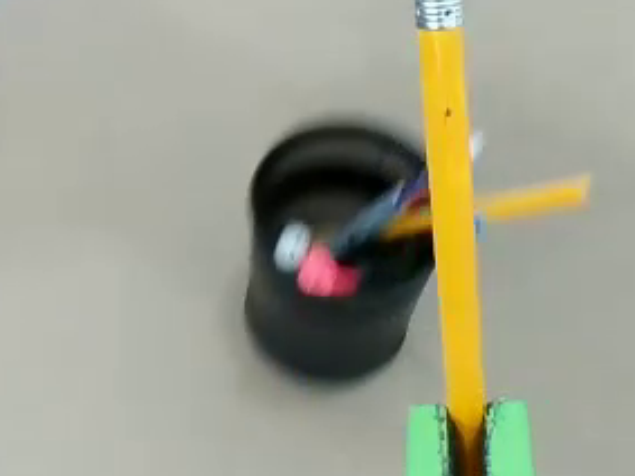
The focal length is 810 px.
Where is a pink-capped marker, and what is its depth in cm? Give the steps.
Location: (326, 279)
Edges: (303, 261), (350, 296)
Span in pixels = √((350 - 303)² + (296 - 261)²) = 59 px
Actual span ≈ 2.2 cm
Distance = focal length × actual span / span in pixels = 810 × 2.2 / 59 = 30.2 cm
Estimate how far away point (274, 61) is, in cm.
46.9
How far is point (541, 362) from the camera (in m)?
0.412
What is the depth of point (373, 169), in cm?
34.1
